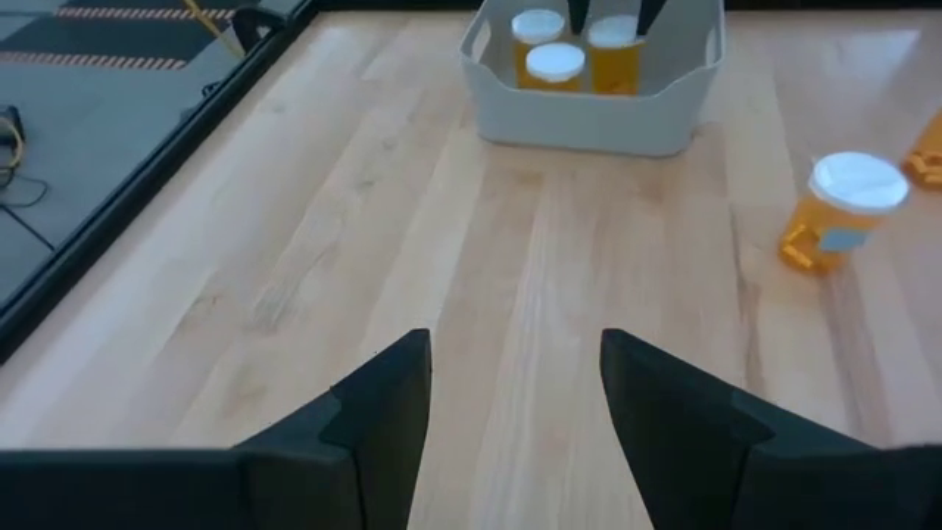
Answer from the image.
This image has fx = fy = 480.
how far sideways is the small bottle at x=858, y=186 from the tool tip
[A] right: 20.2 cm [B] left: 20.2 cm
A
What's the forward offset of the small bottle at x=858, y=186 from the fingertips along the tool axis?
[A] 34.7 cm [B] 16.6 cm
B
